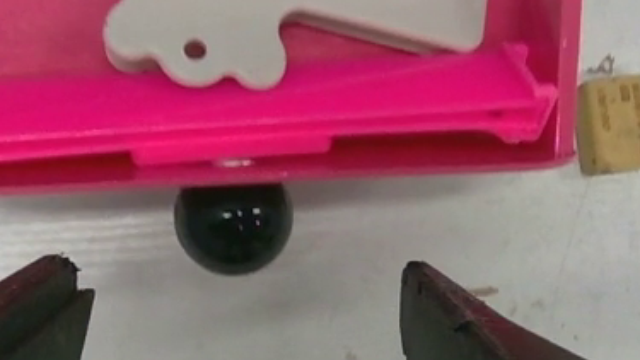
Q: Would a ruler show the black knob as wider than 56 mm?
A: No
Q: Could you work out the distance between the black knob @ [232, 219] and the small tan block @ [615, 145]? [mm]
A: 144 mm
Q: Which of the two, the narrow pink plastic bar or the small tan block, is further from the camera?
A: The small tan block
